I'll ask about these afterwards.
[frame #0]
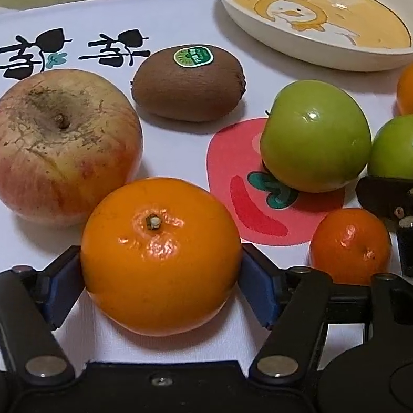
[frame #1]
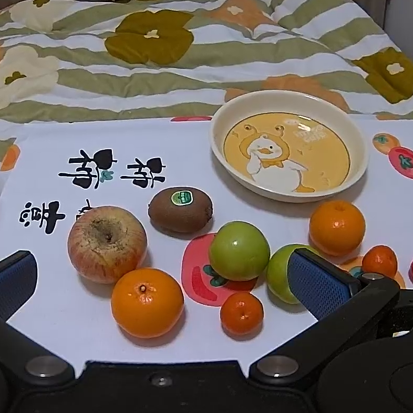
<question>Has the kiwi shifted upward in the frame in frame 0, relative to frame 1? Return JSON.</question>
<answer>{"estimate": "yes"}</answer>
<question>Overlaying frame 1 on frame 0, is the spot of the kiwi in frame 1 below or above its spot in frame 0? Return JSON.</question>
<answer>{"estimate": "below"}</answer>
